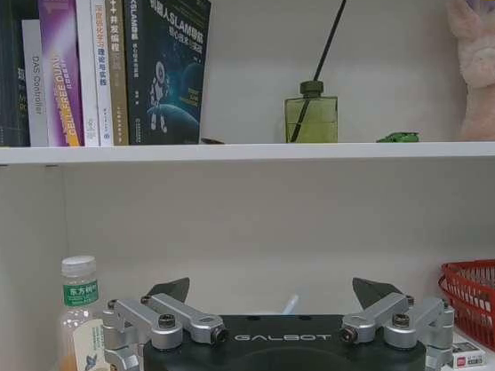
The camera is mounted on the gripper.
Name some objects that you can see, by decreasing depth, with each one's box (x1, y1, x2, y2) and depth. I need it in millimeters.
1. green glass diffuser bottle: [284, 81, 338, 143]; 599 mm
2. green toy car: [377, 132, 419, 143]; 549 mm
3. small white box: [449, 337, 487, 369]; 542 mm
4. white book: [21, 20, 49, 147]; 449 mm

